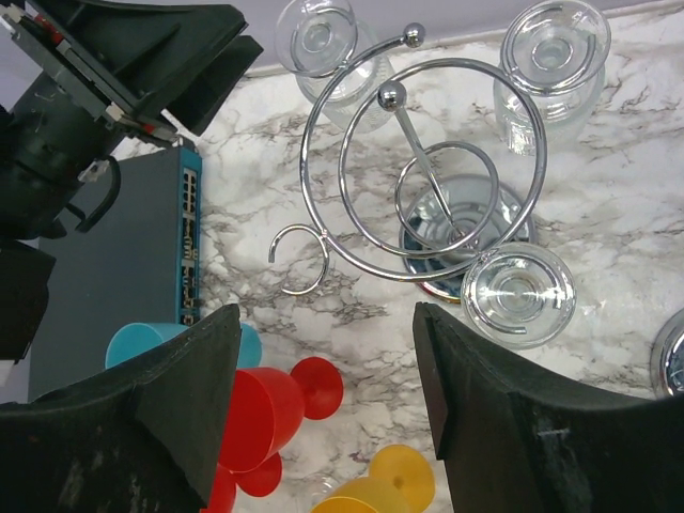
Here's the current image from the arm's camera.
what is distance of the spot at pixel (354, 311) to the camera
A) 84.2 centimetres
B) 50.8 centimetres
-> B)
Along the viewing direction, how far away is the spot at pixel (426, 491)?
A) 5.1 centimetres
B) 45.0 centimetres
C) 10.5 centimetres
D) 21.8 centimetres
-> B)
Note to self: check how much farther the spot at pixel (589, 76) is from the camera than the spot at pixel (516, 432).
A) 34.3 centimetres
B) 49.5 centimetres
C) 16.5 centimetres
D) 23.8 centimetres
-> C)
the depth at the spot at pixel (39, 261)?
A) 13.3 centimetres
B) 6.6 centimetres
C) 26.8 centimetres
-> C)
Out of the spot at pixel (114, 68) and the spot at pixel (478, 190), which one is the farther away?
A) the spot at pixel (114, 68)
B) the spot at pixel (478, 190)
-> B)
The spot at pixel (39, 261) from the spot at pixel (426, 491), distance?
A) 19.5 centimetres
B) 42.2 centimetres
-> B)
